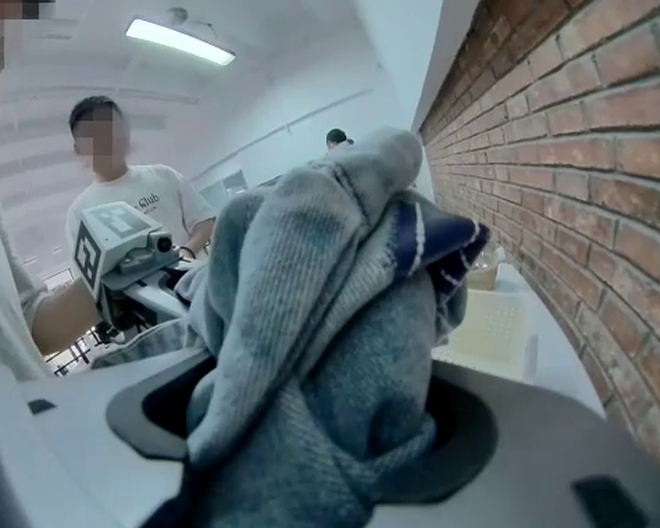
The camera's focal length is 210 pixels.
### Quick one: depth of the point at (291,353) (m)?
0.061 m

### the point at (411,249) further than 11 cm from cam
No

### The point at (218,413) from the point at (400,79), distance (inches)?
69.0 in

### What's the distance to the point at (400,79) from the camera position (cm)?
111.9 cm

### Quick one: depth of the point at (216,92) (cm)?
241.8 cm

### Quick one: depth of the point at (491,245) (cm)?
81.0 cm

